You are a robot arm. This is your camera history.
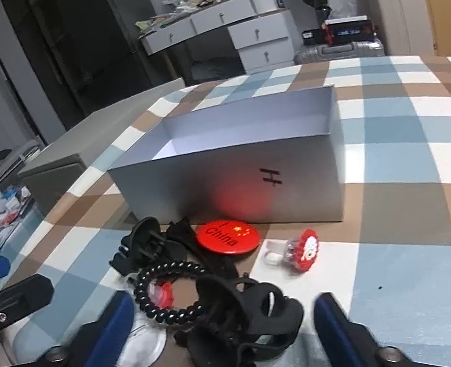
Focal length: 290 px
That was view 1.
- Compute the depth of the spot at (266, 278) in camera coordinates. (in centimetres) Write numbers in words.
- Sixteen centimetres
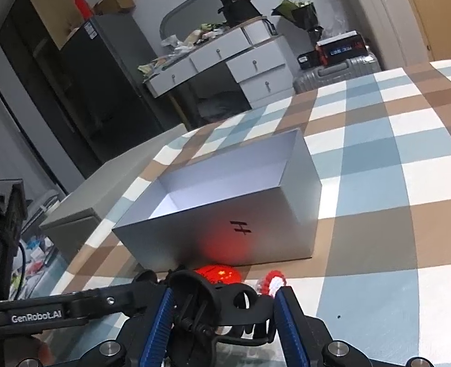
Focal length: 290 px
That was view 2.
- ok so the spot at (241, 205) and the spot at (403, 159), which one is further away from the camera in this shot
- The spot at (403, 159)
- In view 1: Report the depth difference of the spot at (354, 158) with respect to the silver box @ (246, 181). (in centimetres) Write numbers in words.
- Five centimetres
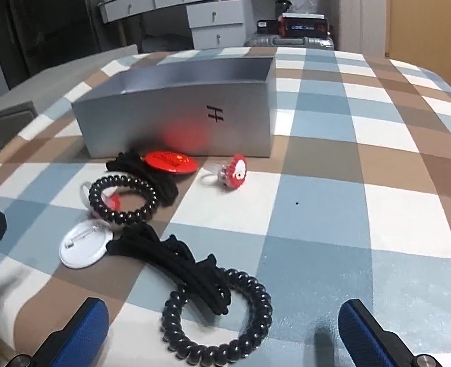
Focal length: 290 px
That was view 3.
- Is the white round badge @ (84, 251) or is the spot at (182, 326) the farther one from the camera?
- The white round badge @ (84, 251)
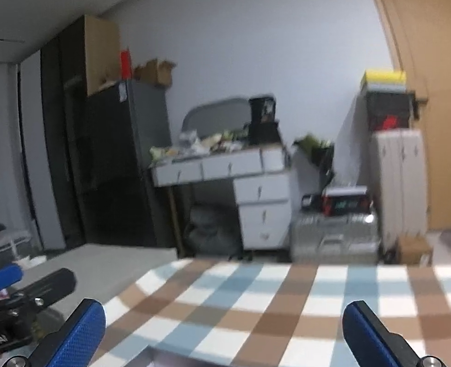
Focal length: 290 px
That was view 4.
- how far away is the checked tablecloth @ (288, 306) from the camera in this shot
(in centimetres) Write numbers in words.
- Forty-four centimetres
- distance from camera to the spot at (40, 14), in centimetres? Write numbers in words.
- One hundred ninety-nine centimetres
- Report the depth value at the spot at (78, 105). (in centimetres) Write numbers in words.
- Two hundred twenty-nine centimetres
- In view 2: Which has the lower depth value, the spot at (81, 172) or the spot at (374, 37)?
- The spot at (374, 37)
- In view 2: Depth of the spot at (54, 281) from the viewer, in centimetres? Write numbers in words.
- Seventy-seven centimetres
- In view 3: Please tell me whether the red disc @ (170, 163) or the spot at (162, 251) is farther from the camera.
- The red disc @ (170, 163)
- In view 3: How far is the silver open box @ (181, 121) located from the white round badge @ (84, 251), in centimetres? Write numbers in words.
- Twelve centimetres
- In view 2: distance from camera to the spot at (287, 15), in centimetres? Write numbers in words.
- One hundred fifty-eight centimetres
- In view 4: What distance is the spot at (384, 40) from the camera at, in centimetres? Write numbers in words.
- One hundred sixty-six centimetres
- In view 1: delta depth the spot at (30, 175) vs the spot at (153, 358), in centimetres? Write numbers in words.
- Forty-eight centimetres
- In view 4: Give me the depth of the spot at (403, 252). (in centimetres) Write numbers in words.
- One hundred thirteen centimetres
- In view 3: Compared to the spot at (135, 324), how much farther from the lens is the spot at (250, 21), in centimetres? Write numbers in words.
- One hundred fifty-two centimetres
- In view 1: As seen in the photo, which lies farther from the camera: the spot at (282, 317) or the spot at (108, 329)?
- The spot at (282, 317)
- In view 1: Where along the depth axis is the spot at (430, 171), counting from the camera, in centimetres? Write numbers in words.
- Eighteen centimetres
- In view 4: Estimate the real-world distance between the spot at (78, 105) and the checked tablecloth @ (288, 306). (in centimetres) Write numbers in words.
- Two hundred fifty-two centimetres
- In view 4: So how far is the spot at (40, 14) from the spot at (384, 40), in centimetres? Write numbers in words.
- Three hundred centimetres
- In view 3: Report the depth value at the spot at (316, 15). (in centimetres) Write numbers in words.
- One hundred twenty-one centimetres
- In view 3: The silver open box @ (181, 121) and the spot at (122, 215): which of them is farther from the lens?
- The silver open box @ (181, 121)
